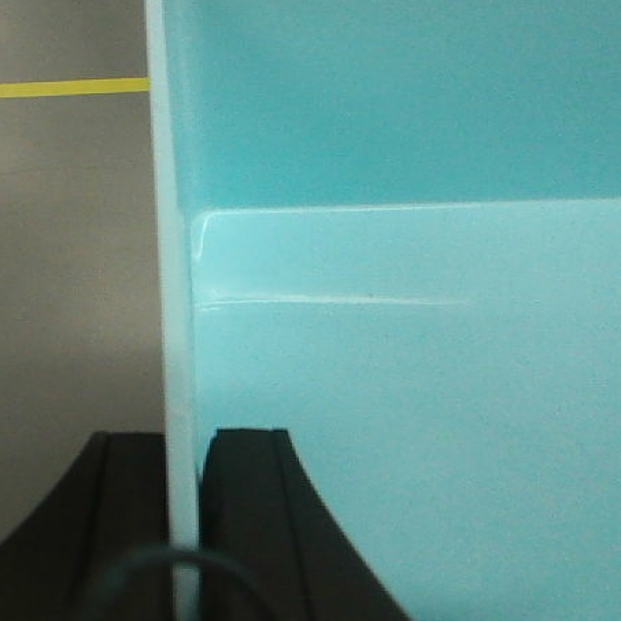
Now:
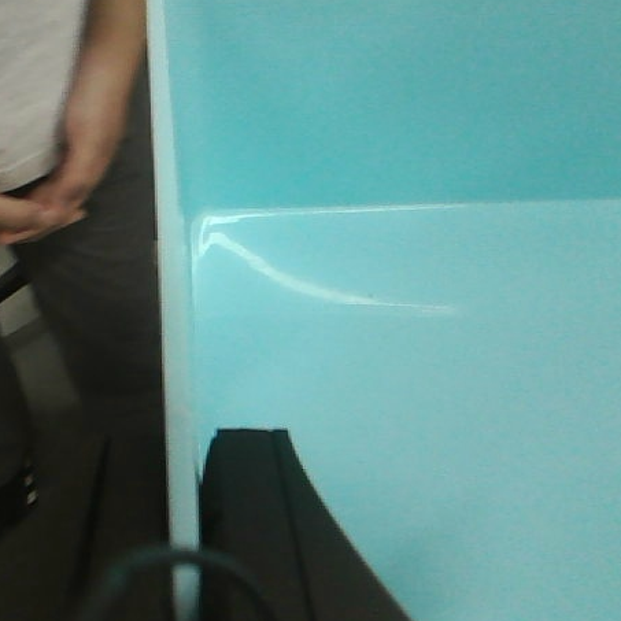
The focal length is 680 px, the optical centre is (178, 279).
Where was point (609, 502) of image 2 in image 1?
[607, 497]
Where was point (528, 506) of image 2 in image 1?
[526, 501]
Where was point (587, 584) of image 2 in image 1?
[585, 579]
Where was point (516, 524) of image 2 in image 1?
[513, 519]
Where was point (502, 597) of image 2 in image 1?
[499, 591]
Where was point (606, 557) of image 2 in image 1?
[604, 552]
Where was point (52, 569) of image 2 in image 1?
on the gripper
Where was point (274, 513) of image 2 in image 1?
on the gripper
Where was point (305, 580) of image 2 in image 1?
on the gripper
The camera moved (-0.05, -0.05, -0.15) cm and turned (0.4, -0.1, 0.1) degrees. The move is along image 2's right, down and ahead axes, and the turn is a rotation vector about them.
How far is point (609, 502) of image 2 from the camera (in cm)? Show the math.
In image 1: (607, 497)
Lens distortion: small
Corrected for the turn = (607, 497) rotated by (-0.4, 0.1, -0.1) degrees = (610, 502)
Parallax in x = 610 − 609 = 1 px, too small to triangulate
Depth ≈ 20.0 cm
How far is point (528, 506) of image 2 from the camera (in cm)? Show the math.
In image 1: (526, 501)
Lens distortion: small
Corrected for the turn = (526, 501) rotated by (-0.4, 0.1, -0.1) degrees = (529, 506)
Parallax in x = 529 − 528 = 1 px, too small to triangulate
Depth ≈ 20.4 cm
